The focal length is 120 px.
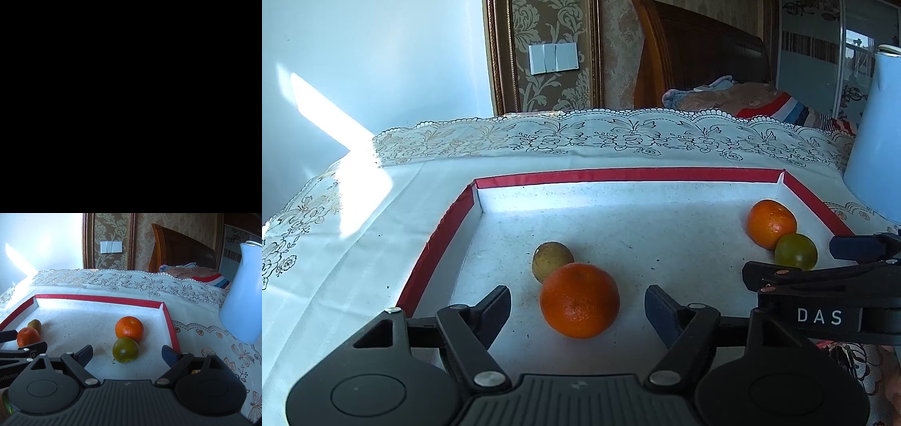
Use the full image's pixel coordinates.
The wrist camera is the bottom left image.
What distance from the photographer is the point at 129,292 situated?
1.112ft

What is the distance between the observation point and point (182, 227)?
1.089 metres

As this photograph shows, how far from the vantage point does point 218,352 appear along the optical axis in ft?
0.550

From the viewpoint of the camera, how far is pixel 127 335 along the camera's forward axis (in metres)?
0.169

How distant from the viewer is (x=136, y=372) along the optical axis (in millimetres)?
145

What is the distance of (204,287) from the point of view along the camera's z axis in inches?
17.00

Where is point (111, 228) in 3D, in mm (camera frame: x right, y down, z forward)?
(-115, -625, 704)

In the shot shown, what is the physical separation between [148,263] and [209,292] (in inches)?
32.59

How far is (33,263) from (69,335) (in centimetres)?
78.8

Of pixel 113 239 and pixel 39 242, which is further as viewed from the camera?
pixel 113 239

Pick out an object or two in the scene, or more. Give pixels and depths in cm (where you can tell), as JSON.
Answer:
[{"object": "lace tablecloth", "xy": [204, 337]}, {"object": "tray", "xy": [170, 328], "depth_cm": 17.7}, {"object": "pale blue jug", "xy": [244, 304]}, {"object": "green fruit", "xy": [125, 350], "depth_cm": 14.1}]

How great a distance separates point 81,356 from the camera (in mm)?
101

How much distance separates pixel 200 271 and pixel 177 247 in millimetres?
365

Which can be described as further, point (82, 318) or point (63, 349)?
point (82, 318)

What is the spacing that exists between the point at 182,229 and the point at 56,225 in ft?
4.457

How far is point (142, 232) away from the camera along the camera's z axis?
0.895 metres

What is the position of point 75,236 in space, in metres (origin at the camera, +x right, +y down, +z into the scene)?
(-0.340, -0.530, 0.628)
